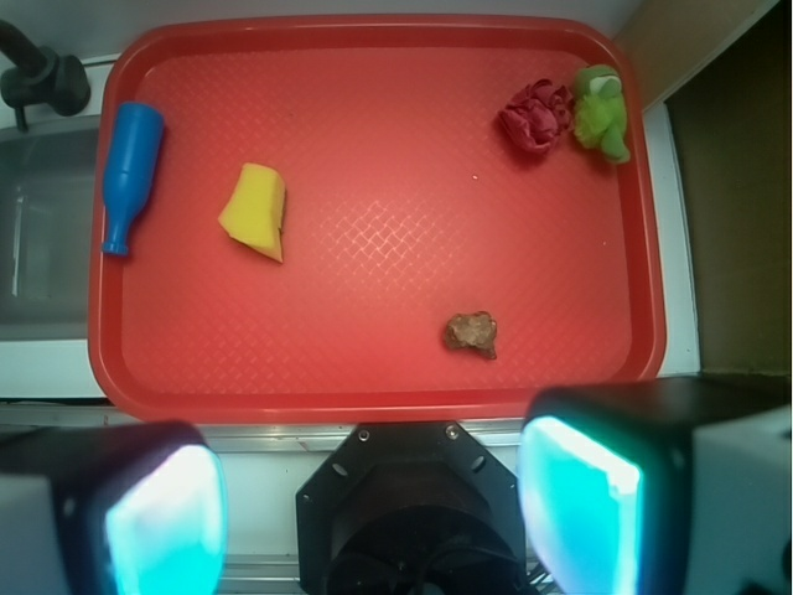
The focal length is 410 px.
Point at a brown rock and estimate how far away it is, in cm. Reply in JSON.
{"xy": [471, 332], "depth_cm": 27.3}
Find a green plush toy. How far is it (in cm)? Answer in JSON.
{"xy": [601, 112], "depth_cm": 27.6}
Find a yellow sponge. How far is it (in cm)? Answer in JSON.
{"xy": [254, 211], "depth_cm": 26.8}
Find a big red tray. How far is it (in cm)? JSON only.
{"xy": [373, 378], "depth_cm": 28.8}
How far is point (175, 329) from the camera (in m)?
0.287
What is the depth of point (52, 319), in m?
0.286
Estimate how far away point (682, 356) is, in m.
0.300
